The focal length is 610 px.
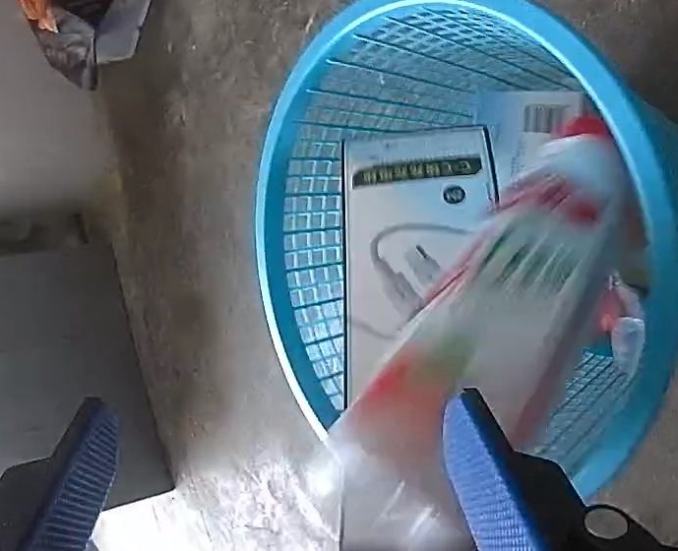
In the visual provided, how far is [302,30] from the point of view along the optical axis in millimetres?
631

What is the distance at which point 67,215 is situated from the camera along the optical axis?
1.275 meters

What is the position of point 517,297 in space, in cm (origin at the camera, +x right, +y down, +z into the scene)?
(6.2, 0.8, 20.5)

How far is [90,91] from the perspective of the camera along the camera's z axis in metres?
1.175

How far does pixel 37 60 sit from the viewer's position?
3.671ft

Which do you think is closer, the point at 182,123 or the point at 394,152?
the point at 394,152

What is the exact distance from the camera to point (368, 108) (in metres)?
0.327

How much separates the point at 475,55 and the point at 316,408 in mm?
214

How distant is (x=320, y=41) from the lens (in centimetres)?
27.9

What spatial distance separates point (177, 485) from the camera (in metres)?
1.177

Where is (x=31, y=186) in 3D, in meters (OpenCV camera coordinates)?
(-0.617, -0.179, 1.101)

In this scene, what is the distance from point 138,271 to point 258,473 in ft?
1.596

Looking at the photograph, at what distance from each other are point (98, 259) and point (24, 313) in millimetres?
208

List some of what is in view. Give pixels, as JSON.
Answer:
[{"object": "blurred red-and-green printed wrapper", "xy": [520, 257]}, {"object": "white box", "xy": [411, 237]}]

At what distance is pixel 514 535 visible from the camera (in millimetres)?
84

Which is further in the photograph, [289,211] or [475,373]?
[289,211]

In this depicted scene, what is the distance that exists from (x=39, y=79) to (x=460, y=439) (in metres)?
1.276

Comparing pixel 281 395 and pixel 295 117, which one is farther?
pixel 281 395
